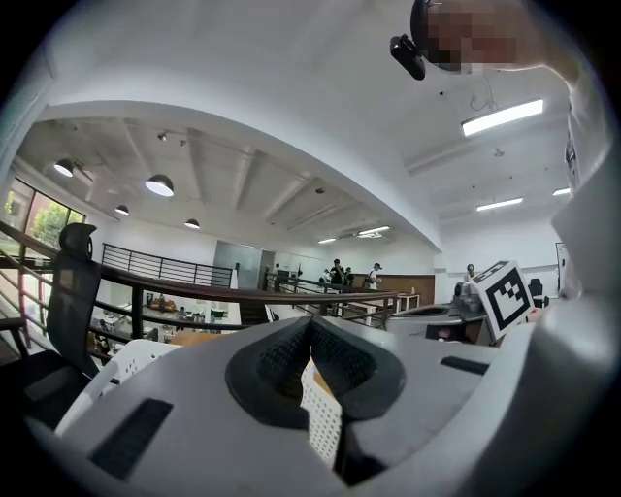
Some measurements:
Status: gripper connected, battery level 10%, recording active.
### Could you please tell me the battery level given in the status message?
It is 10%.

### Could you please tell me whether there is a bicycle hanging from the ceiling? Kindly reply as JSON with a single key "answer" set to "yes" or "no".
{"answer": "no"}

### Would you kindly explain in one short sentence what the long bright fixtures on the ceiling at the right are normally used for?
They are normally used to light up the room.

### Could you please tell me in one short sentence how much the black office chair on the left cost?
I'm sorry, but the photo can't tell me what the chair cost.

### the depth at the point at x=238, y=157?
about 332 cm

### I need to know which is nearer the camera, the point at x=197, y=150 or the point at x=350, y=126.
the point at x=350, y=126

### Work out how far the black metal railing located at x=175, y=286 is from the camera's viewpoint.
about 64 cm

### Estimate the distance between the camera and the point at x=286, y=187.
about 453 cm

